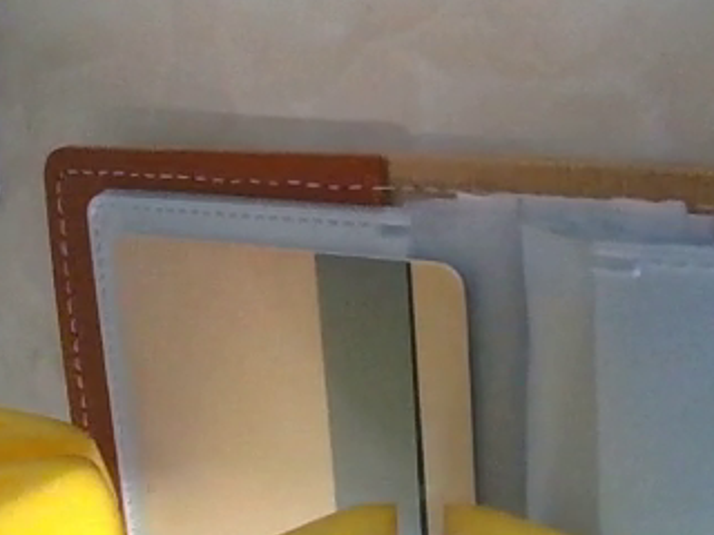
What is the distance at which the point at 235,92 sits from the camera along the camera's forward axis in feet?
0.373

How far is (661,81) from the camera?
0.261 feet

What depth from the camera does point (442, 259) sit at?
9.2 centimetres

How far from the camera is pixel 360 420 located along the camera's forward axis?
0.340 feet

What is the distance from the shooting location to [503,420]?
9.0 cm

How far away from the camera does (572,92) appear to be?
0.085 metres

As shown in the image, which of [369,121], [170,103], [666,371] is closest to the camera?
[666,371]

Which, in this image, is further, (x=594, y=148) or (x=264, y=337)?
(x=264, y=337)

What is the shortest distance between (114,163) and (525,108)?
61 millimetres

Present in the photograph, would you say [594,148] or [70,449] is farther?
[70,449]

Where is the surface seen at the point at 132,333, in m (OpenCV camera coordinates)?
(-0.031, 0.009, 0.126)

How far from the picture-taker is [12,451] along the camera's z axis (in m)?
0.115

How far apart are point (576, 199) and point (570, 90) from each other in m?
0.011

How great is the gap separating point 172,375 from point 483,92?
6.0 cm

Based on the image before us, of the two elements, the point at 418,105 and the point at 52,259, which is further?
the point at 52,259

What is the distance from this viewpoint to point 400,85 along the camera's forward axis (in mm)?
98

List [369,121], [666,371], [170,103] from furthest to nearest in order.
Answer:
1. [170,103]
2. [369,121]
3. [666,371]

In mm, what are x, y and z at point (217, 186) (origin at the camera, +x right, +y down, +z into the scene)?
(-18, -10, 112)

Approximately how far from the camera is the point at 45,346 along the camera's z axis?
155mm

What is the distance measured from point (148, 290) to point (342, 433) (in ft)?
0.115

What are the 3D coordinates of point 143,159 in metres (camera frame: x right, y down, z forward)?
(-0.029, -0.015, 0.120)

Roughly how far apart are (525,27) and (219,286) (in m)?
0.051

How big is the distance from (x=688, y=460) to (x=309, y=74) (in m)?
0.061
